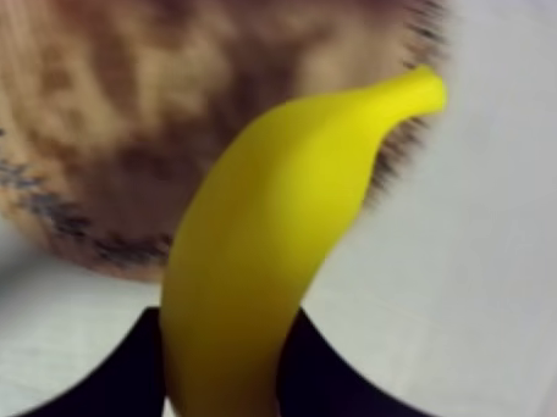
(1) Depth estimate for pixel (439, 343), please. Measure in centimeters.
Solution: 34 cm
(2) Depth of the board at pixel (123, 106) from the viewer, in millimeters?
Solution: 244 mm
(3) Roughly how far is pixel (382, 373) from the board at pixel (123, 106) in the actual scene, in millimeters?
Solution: 258 mm
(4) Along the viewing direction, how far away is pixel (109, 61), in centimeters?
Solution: 24 cm
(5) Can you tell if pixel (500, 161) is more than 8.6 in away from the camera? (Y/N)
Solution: Y
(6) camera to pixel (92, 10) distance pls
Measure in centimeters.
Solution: 23 cm
